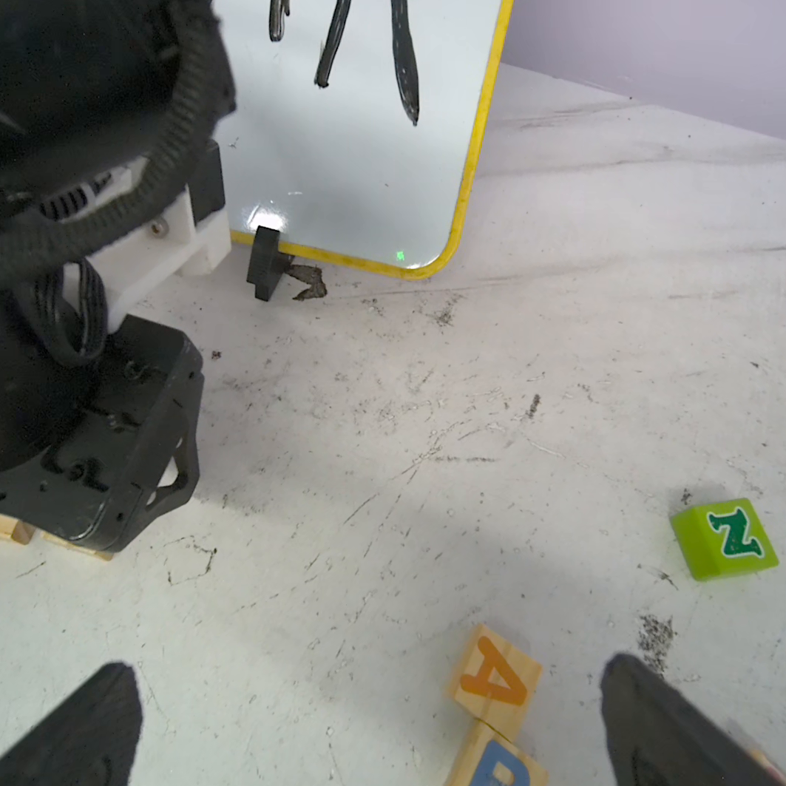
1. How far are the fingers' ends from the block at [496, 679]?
It's 131 mm.
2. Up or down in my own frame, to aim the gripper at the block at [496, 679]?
Go down.
